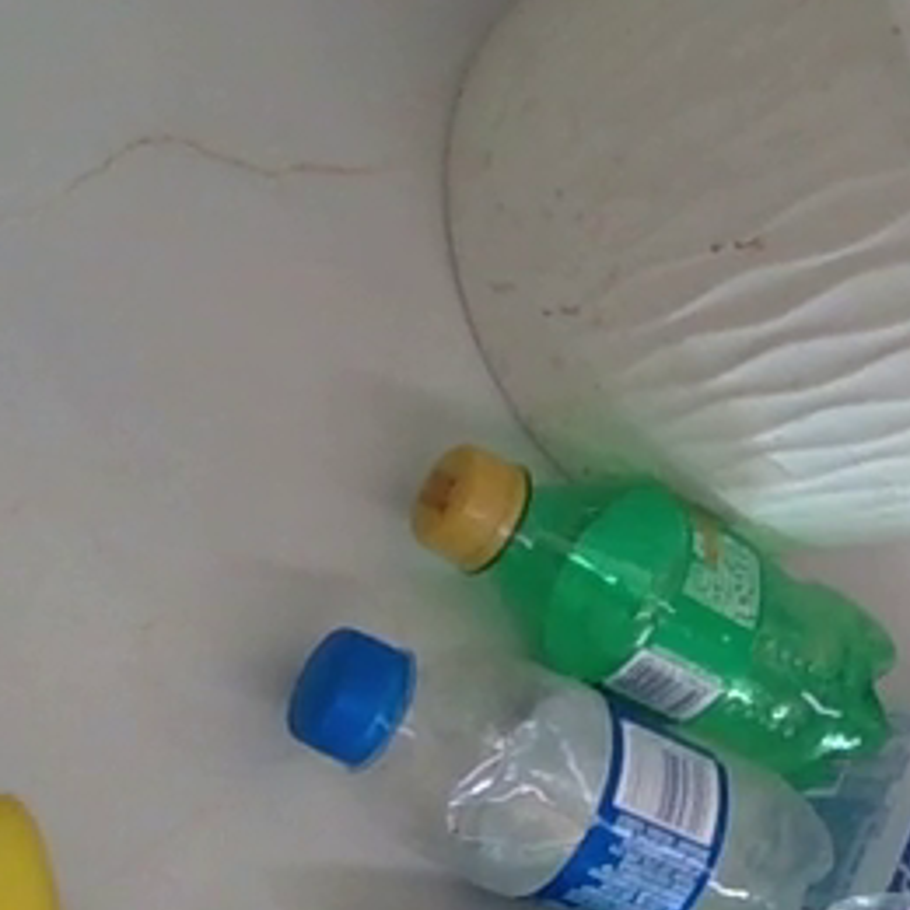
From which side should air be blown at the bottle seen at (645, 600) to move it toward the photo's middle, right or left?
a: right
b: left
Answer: a
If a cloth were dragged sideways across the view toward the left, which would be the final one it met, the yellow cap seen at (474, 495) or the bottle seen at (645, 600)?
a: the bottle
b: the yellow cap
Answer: b
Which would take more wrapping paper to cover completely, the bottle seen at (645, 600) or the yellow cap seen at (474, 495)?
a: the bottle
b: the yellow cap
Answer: a
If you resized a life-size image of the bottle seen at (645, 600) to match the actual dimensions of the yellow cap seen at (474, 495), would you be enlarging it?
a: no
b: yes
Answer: a
